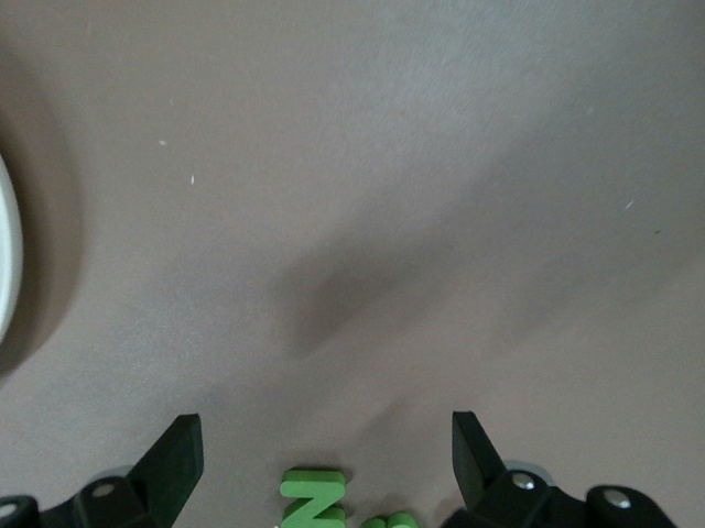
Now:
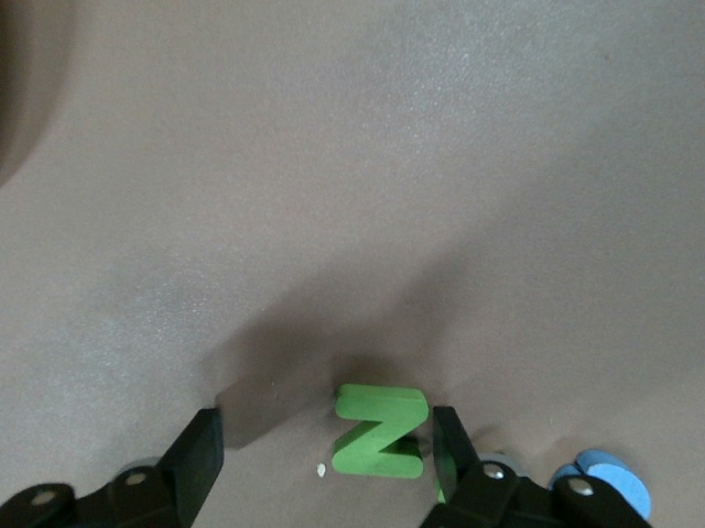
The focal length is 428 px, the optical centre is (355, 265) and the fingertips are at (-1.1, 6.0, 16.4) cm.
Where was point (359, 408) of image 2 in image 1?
[297, 489]
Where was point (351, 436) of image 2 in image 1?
[294, 507]
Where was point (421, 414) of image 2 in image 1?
[339, 492]
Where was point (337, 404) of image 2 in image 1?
[282, 486]
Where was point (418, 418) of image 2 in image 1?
[337, 495]
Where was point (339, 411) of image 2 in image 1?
[283, 492]
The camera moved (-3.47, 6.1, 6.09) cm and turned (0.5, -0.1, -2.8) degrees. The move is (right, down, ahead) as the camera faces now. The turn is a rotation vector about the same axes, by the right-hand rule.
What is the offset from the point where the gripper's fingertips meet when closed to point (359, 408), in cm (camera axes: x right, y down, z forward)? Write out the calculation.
In image 1: (297, 489)
Lens distortion: small
Corrected for the turn = (297, 489) rotated by (-0.5, 0.1, 2.8) degrees = (286, 491)
Parallax in y = 491 - 408 = 83 px
Pixels from centre = 491 - 265 = 226 px
Depth = (focal length * move down - pixels from centre * move ahead) / parallax = (428 * 6.1 - 226 * 6.09) / 83 = (2610.8 - 1376.34) / 83 = 1234.46 / 83 = 14.9 cm
Right of the camera = (x - centre x) * depth / focal length = (359 - 355) * 14.9 / 428 = 0.1 cm
Down from the camera = (y - centre y) * depth / focal length = (408 - 265) * 14.9 / 428 = 5.0 cm
From the fingertips = (right, down, depth) - fingertips = (0.1, 5.0, 14.9) - (-1.1, 6.0, 16.4) = (1.2, -1.0, -1.5) cm
Would closing now pinch that exact spot? maybe
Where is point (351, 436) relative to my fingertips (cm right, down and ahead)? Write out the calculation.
In image 1: (294, 507)
Lens distortion: small
Corrected for the turn = (294, 507) rotated by (-0.5, 0.1, 2.8) degrees = (283, 509)
Parallax in y = 509 - 436 = 73 px
Pixels from centre = 509 - 265 = 244 px
Depth = (focal length * move down - pixels from centre * move ahead) / parallax = (428 * 6.1 - 244 * 6.09) / 73 = (2610.8 - 1485.96) / 73 = 1124.84 / 73 = 15.4 cm
Right of the camera = (x - centre x) * depth / focal length = (351 - 355) * 15.4 / 428 = -0.1 cm
Down from the camera = (y - centre y) * depth / focal length = (436 - 265) * 15.4 / 428 = 6.2 cm
From the fingertips = (right, down, depth) - fingertips = (-0.1, 6.2, 15.4) - (-1.1, 6.0, 16.4) = (1.0, 0.2, -1.0) cm
Would closing now pinch that exact spot? yes
